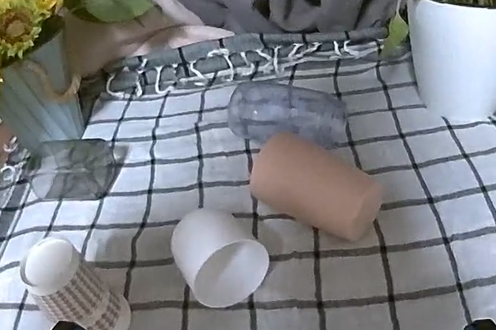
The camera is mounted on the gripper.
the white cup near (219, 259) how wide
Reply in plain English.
To grasp the white cup near (219, 259), the gripper must open about 0.085 meters.

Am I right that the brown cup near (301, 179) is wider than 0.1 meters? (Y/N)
N

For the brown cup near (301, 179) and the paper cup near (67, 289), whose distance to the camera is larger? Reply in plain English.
From the camera's viewpoint, the farther of the brown cup near (301, 179) and the paper cup near (67, 289) is the brown cup.

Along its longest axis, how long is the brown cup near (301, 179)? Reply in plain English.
The maximum extent of the brown cup near (301, 179) is roughly 0.118 meters.

